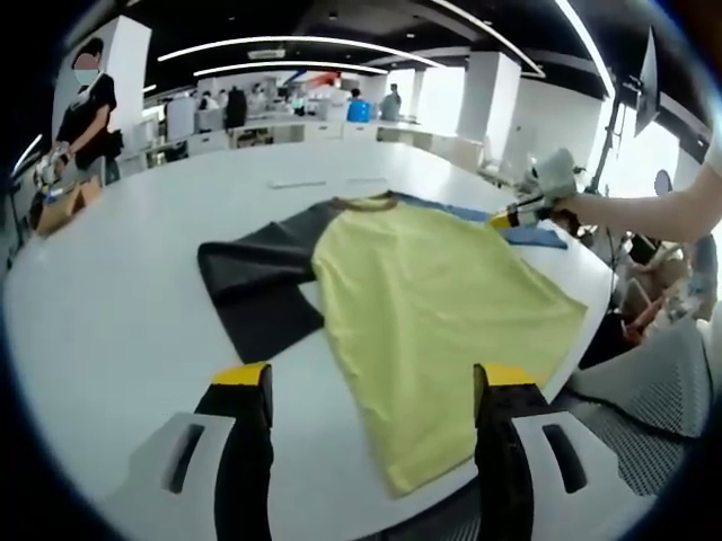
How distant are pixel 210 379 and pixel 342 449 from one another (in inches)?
5.01

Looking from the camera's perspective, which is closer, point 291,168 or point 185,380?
point 185,380

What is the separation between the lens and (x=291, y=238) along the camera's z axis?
32.6cm

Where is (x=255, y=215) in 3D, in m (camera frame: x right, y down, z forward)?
(-0.204, -0.090, 0.383)

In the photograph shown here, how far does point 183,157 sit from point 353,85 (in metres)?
4.309

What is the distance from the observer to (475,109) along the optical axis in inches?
125.64

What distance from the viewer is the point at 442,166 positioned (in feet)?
2.746

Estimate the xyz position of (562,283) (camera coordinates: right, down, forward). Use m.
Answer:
(0.342, 0.030, 0.328)

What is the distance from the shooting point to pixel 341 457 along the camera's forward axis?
0.129m

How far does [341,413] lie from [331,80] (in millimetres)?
6601

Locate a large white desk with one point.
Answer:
[113,304]

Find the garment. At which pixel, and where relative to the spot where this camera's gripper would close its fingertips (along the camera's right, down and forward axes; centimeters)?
(430, 304), offset (6.9, -0.8, 13.6)

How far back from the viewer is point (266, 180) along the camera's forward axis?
52.4 cm

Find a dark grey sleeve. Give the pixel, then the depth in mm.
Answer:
[253, 283], 244 mm

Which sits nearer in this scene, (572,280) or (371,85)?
(572,280)

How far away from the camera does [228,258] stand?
0.891 ft

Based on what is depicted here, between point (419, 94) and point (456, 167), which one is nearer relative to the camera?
point (456, 167)

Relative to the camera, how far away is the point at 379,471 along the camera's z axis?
122mm

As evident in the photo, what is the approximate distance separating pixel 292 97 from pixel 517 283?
6.079 metres

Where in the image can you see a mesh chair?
(654, 372)

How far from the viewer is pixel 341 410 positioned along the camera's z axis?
6.31 inches
